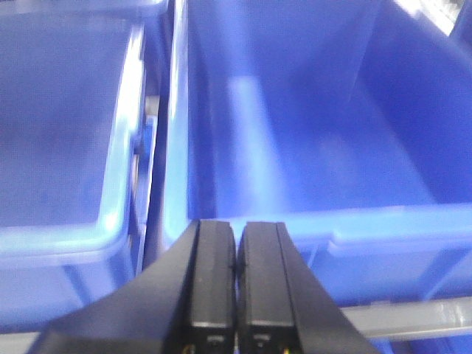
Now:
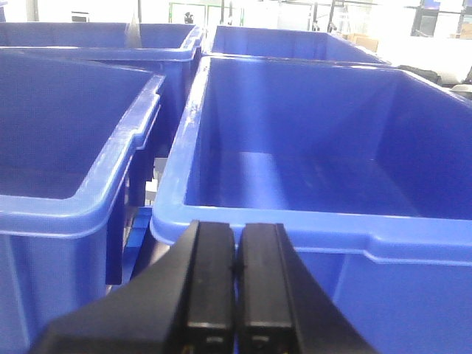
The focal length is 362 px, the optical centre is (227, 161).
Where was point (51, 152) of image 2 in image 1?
[46, 108]
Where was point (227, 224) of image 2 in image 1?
on the gripper
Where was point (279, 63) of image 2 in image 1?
out of view
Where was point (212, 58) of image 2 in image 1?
out of view
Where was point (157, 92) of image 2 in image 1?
[140, 57]
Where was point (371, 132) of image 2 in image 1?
[355, 52]
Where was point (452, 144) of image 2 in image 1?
[427, 79]
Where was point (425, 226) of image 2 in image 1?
[377, 218]
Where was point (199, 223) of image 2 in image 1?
on the gripper
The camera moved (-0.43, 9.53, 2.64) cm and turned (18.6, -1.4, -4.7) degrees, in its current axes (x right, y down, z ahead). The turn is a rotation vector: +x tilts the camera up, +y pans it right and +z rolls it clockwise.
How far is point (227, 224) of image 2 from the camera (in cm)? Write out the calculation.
Same point in image 1: it moves with the camera, so can't triangulate
Depth ~ 12.5 cm
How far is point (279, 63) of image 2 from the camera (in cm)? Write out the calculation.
Same point in image 1: out of view, so can't triangulate
Depth ~ 62.3 cm
